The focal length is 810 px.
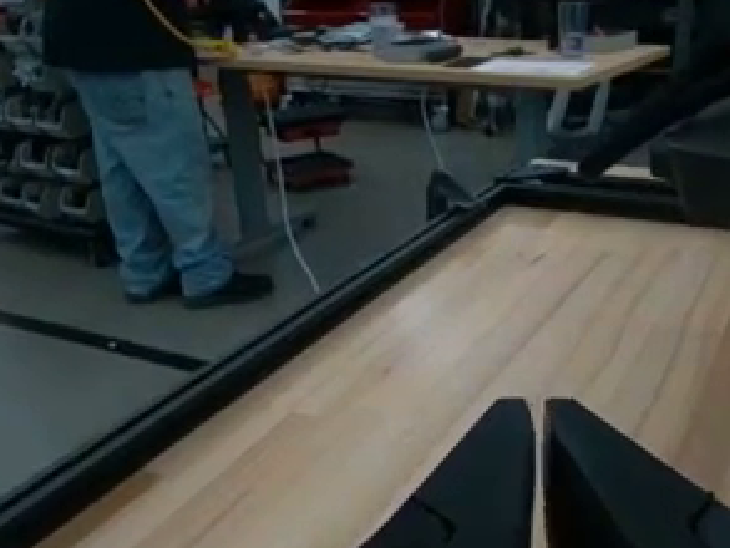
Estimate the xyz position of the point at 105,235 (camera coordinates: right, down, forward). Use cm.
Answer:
(-98.0, -14.4, 326.5)

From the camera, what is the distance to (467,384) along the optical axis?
1.616 ft

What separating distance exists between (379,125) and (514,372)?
15.124 ft

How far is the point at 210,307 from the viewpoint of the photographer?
274.7cm

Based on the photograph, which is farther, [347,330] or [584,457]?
[347,330]

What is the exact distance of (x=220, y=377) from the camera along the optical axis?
0.500 m

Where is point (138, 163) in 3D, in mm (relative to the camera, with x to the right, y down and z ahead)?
(-669, -330, 2549)

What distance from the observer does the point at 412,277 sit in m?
0.659

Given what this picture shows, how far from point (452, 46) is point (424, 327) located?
7.045 ft

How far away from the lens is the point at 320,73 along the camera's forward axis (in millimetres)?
2489

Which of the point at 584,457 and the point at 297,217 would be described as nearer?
the point at 584,457

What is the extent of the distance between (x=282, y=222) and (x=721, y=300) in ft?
9.910

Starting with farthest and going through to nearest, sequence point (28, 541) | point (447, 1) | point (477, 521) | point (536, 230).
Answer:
point (447, 1) → point (536, 230) → point (28, 541) → point (477, 521)

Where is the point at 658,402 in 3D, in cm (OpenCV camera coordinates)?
(17.0, 7.4, 44.6)

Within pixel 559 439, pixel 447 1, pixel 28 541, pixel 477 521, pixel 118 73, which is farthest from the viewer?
pixel 447 1

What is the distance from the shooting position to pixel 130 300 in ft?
9.401

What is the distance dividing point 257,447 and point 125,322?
235.1cm

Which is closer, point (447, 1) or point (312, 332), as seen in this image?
point (312, 332)

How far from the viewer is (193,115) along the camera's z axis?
99.91 inches

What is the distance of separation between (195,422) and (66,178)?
302.2 cm

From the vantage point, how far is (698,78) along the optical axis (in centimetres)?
28.9

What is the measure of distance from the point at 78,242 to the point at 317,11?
2501mm

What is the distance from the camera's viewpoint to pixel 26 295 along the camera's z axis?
2966mm
